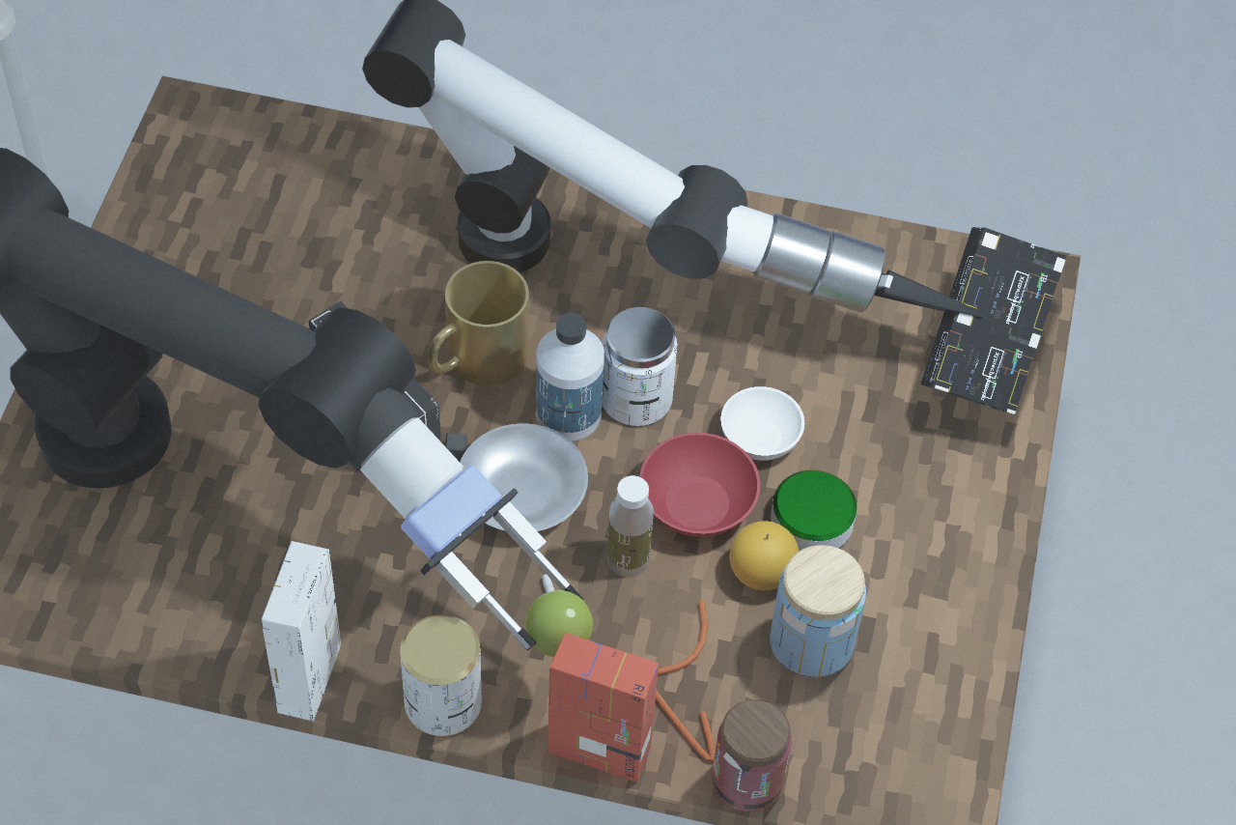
Query: From the camera's point of view, which is nearer: point column 1187, row 534 or the box at column 1005, row 326?
Result: the box at column 1005, row 326
Query: depth from camera for the bowl at column 700, row 484
[m]
Result: 2.40 metres
Query: What is the depth value of the can at column 815, row 508? [m]
Result: 2.35 metres
Query: In this picture, how far from the camera is point column 273, row 665? [m]
Result: 2.16 metres
Query: Point column 468, row 173 — depth? [m]
Result: 2.47 metres
Query: point column 1116, row 28 vs point column 849, row 608, which is further away
Result: point column 1116, row 28
